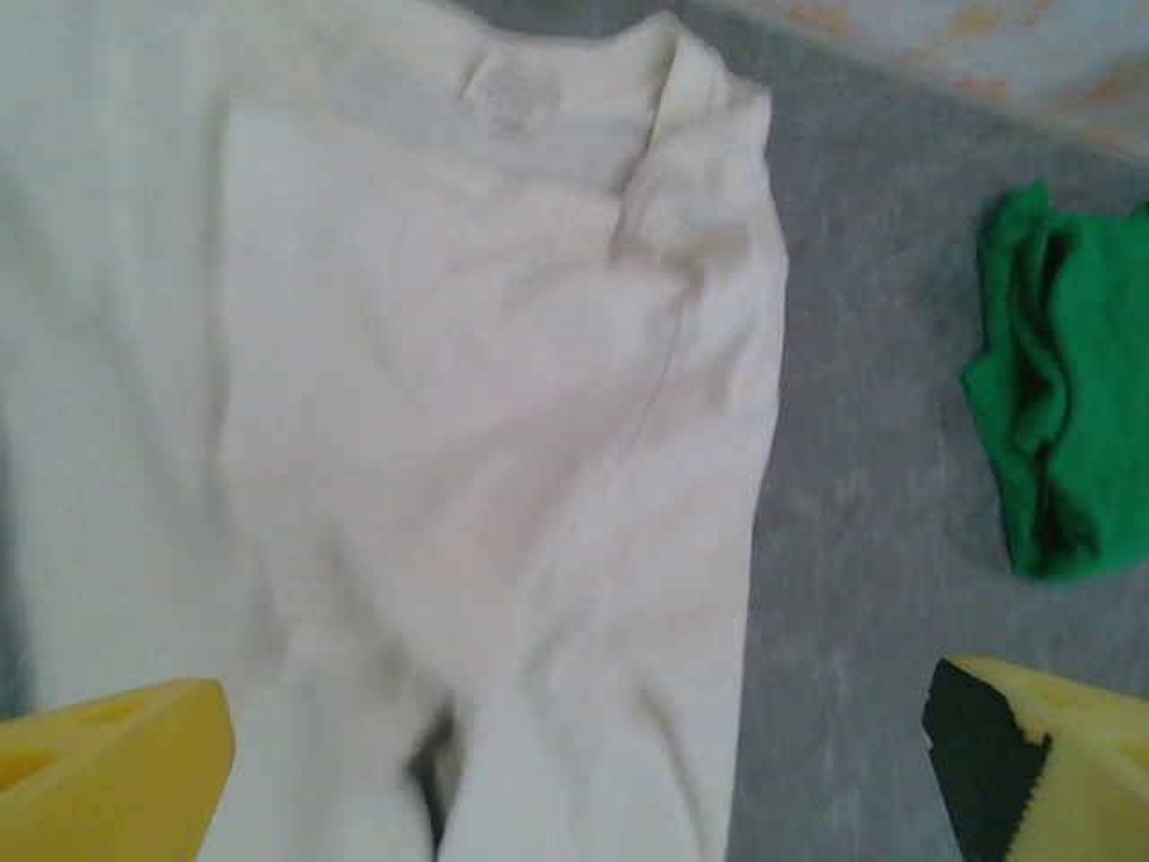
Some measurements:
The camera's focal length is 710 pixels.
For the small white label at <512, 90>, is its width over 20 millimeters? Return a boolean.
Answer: true
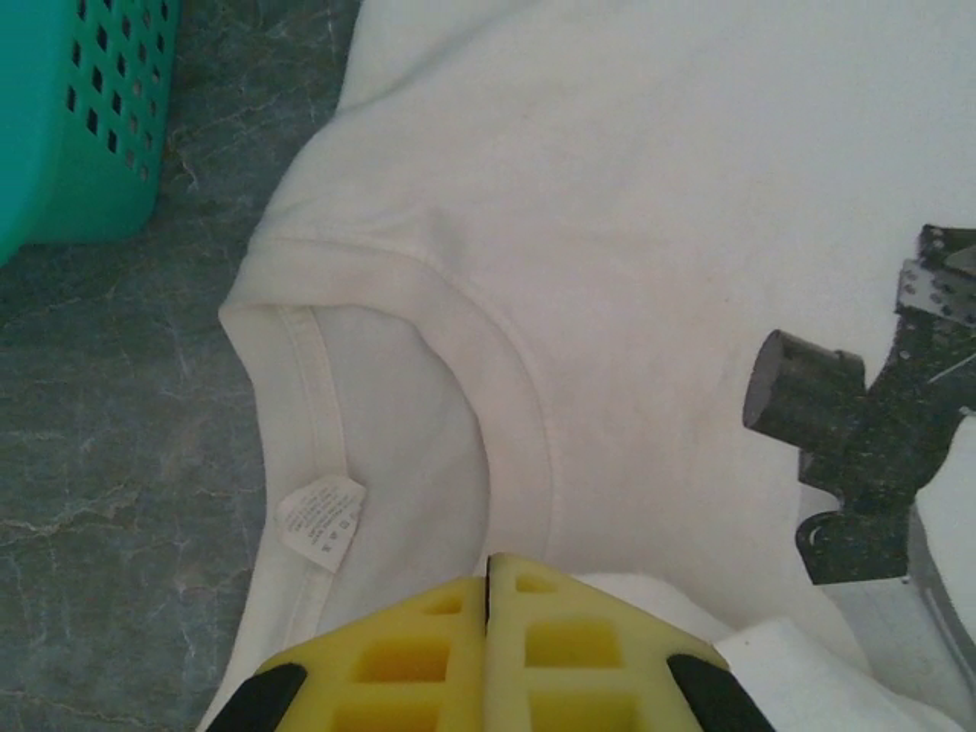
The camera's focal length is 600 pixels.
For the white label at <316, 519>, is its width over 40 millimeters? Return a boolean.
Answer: false
